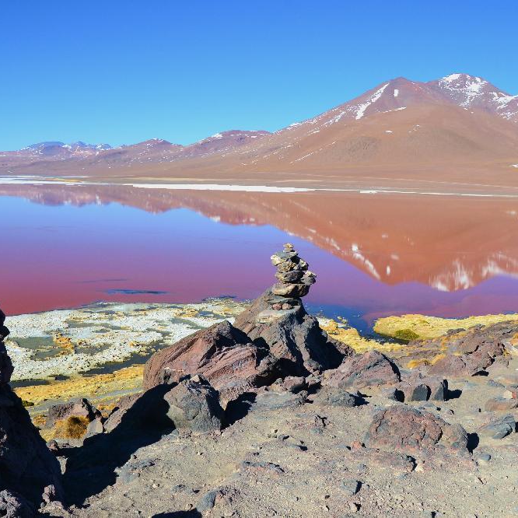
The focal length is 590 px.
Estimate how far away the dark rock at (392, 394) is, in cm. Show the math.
Opposite edges: (381, 391), (404, 396)
True size ≈ 37.0 cm
Apparent size = √((404 - 381)² + (396 - 391)²) = 24 px
Depth = focal length · true size / apparent size = 590 · 37.0 / 24 = 909.6 cm
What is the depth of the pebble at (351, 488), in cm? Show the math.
Opposite edges: (339, 486), (361, 486)
True size ≈ 23.1 cm
Apparent size = 361 - 339 = 22 px
Depth = focal length · true size / apparent size = 590 · 23.1 / 22 = 619.5 cm
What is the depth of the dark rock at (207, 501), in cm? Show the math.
Opposite edges: (218, 490), (199, 512)
True size ≈ 29.8 cm
Apparent size = √((218 - 199)² + (512 - 490)²) = 29 px
Depth = focal length · true size / apparent size = 590 · 29.8 / 29 = 606.3 cm
